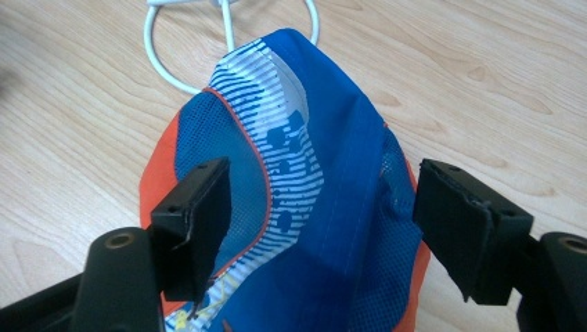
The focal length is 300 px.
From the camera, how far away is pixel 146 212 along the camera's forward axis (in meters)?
0.180

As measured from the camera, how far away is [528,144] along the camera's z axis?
211mm

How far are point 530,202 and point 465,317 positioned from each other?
8.8cm

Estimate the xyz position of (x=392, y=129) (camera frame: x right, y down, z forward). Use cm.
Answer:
(7.1, -2.6, 21.4)

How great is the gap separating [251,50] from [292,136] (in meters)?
0.053

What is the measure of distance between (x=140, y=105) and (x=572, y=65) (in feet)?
1.082

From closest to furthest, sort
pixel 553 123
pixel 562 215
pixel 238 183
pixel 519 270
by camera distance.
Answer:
pixel 519 270 < pixel 238 183 < pixel 562 215 < pixel 553 123

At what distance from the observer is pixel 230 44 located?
0.232 m

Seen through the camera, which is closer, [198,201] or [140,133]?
[198,201]

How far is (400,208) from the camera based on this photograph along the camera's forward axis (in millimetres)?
142

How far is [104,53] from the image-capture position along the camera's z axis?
23.3 centimetres

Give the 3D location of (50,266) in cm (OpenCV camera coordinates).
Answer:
(-14.7, 6.1, 18.1)

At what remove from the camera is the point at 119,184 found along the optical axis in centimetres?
19.8

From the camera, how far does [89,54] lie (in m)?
0.233

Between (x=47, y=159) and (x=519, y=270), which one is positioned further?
(x=47, y=159)

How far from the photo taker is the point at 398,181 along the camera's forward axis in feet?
0.495

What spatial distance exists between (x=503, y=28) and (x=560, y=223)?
15.7 centimetres

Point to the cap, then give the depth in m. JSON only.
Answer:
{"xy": [332, 228], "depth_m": 0.112}
